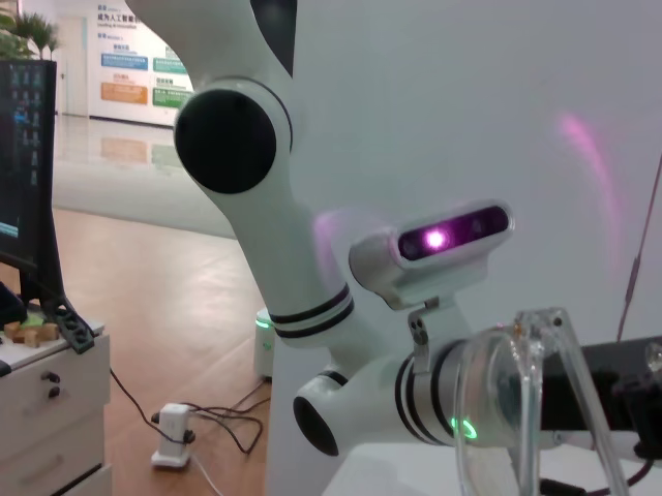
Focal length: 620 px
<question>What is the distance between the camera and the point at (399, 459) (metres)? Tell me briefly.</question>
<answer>Depth: 0.59 m.</answer>
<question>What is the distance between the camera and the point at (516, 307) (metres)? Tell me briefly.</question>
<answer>Depth: 0.66 m.</answer>
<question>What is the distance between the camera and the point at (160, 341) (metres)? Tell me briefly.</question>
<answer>Depth: 2.49 m.</answer>
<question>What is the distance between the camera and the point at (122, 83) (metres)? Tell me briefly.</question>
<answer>Depth: 7.41 m.</answer>
